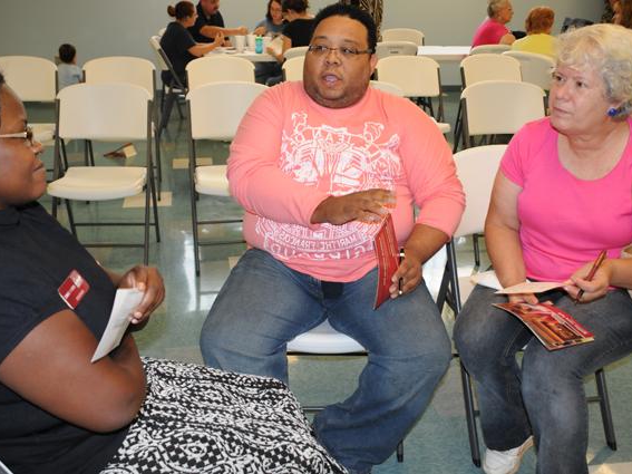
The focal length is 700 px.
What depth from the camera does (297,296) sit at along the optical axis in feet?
7.16

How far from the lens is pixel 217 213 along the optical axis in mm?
4923

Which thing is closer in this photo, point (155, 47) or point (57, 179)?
point (57, 179)

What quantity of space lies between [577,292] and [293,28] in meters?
5.35

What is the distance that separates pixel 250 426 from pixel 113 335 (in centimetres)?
38

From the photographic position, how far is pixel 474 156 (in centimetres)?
253

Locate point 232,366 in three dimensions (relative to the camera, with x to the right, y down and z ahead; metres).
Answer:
(-0.24, 0.37, 2.02)

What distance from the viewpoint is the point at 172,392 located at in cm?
155

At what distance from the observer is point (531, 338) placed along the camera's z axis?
2130 millimetres

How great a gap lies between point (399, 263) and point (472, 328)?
295mm

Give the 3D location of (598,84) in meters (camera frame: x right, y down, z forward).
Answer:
(0.81, -0.44, 2.03)

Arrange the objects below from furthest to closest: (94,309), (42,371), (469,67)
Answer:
(469,67)
(94,309)
(42,371)

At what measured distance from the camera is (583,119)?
80.8 inches

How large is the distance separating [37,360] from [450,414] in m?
1.84

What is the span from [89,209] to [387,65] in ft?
8.15

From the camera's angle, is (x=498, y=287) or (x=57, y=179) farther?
(x=57, y=179)

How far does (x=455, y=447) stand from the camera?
97.2 inches

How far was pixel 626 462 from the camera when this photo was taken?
7.82ft

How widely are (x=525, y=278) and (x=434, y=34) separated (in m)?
8.78

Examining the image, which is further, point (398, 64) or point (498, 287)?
point (398, 64)

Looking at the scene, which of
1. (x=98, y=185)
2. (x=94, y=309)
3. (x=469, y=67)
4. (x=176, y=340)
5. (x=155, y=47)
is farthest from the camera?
(x=155, y=47)

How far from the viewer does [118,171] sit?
4.07 meters

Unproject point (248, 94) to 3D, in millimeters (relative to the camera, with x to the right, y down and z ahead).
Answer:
(-398, -835, 4105)
